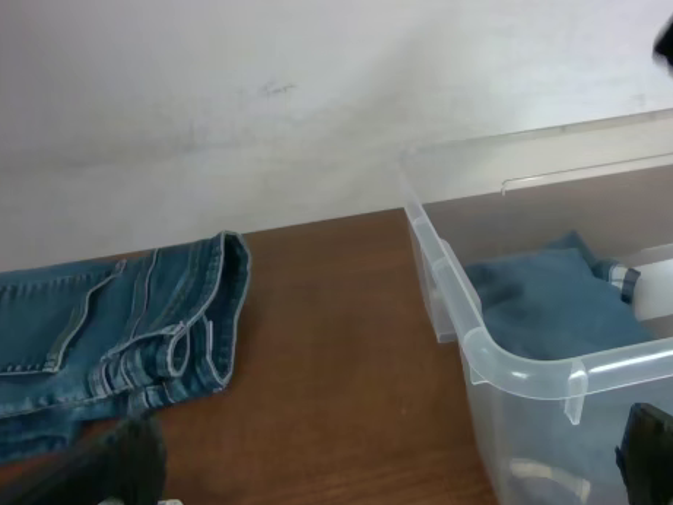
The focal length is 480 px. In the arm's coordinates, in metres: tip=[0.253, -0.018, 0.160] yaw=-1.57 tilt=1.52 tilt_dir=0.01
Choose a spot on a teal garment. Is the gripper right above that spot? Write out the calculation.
Teal garment: at (556, 292)
Spot straight below the gripper: below the image
Gap right in the image ~ 0.098 m
Gap up in the image ~ 0.211 m
Image right, in the arm's axes = (cos(yaw), sin(yaw)) = (cos(-1.57), sin(-1.57)) = (0.001, -1.000)
Image up, in the arm's axes = (-sin(yaw), cos(yaw)) = (1.000, 0.001)
Move = gap right * image right + gap up * image up = 0.098 * (0.001, -1.000) + 0.211 * (1.000, 0.001) = (0.211, -0.098) m
Goal = tip + move = (0.253, -0.018) + (0.211, -0.098) = (0.464, -0.116) m
Length of the move = sqrt(0.211**2 + (-0.098)**2) = 0.233 m
Lined up (within 0.02 m)? 0.233 >= 0.02, so no
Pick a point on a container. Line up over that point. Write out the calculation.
Container: at (570, 371)
Spot straight below the gripper: below the image
Gap right in the image ~ 0.048 m
Gap up in the image ~ 0.036 m
Image right, in the arm's axes = (cos(yaw), sin(yaw)) = (cos(-1.57), sin(-1.57)) = (0.001, -1.000)
Image up, in the arm's axes = (-sin(yaw), cos(yaw)) = (1.000, 0.001)
Move = gap right * image right + gap up * image up = 0.048 * (0.001, -1.000) + 0.036 * (1.000, 0.001) = (0.036, -0.048) m
Goal = tip + move = (0.253, -0.018) + (0.036, -0.048) = (0.289, -0.066) m
Length of the move = sqrt(0.036**2 + (-0.048)**2) = 0.060 m
Lined up before moving (within 0.02 m)? 0.060 >= 0.02, so no
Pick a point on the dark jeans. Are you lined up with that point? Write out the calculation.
Dark jeans: at (75, 351)
Spot straight below the gripper: below the image
Gap right in the image ~ -0.263 m
Gap up in the image ~ 0.212 m
Image right, in the arm's axes = (cos(yaw), sin(yaw)) = (cos(-1.57), sin(-1.57)) = (0.001, -1.000)
Image up, in the arm's axes = (-sin(yaw), cos(yaw)) = (1.000, 0.001)
Move = gap right * image right + gap up * image up = -0.263 * (0.001, -1.000) + 0.212 * (1.000, 0.001) = (0.212, 0.263) m
Goal = tip + move = (0.253, -0.018) + (0.212, 0.263) = (0.465, 0.245) m
Length of the move = sqrt(0.212**2 + 0.263**2) = 0.338 m
Lined up (within 0.02 m)? 0.338 >= 0.02, so no
